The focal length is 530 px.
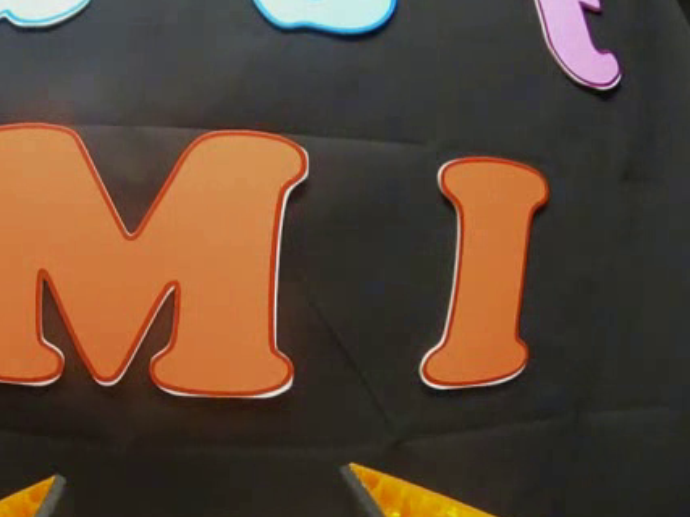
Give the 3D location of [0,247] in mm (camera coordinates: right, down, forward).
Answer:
(-341, -12, 438)

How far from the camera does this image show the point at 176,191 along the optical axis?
1.595 ft

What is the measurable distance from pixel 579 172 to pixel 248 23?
19.12 inches

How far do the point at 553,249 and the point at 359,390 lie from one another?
322 millimetres

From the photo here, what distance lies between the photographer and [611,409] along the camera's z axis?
0.706 meters

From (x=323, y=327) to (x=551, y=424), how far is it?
39.3 centimetres

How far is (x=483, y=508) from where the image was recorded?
0.650 meters

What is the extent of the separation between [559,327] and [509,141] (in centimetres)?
27.6

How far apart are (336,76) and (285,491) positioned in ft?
1.809

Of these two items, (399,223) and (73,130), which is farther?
(399,223)

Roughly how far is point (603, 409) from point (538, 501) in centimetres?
17.8

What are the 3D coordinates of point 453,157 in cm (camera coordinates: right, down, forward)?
(13.3, -13.1, 59.8)

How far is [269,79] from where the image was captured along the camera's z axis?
1.763ft

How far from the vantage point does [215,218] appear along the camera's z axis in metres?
0.497

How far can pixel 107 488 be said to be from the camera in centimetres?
50.9

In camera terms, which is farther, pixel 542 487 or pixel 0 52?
pixel 542 487

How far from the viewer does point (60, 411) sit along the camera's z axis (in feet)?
1.563

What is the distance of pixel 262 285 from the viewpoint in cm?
51.4

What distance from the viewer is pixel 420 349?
1.921 ft

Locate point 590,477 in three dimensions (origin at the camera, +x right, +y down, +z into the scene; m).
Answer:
(0.427, 0.380, 0.708)

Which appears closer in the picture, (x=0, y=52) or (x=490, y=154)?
(x=0, y=52)
